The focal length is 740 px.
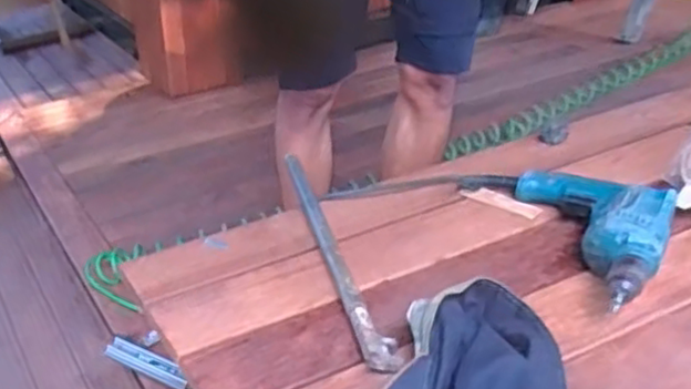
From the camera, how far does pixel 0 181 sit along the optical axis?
1938mm

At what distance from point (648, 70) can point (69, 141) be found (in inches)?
61.64

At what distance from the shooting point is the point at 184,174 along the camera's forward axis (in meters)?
1.744

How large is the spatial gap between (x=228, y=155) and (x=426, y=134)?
2.328 feet

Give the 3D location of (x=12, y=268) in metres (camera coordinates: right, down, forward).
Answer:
(-0.744, 0.165, 1.560)

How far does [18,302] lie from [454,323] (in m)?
1.143

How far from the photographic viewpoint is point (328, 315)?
71.7 centimetres

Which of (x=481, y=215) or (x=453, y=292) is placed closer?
(x=453, y=292)

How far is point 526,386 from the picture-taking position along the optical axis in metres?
0.588

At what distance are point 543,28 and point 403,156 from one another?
1.424 m

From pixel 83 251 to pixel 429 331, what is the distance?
107.7 cm

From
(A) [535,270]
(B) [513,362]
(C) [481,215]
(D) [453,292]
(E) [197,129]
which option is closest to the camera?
(B) [513,362]

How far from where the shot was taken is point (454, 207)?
0.906m

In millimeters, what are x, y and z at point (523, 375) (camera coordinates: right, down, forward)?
(137, 143, 592)

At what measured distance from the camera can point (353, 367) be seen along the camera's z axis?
2.159 ft

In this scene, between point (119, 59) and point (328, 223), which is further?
point (119, 59)

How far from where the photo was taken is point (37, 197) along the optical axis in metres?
1.696

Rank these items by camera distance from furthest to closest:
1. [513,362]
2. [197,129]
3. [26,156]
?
[197,129], [26,156], [513,362]

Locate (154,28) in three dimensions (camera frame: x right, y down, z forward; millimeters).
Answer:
(-534, -458, 2038)

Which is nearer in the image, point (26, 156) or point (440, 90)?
point (440, 90)

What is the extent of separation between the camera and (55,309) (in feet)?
4.683

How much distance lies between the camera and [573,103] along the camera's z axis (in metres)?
1.977

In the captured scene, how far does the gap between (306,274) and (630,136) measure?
511 mm
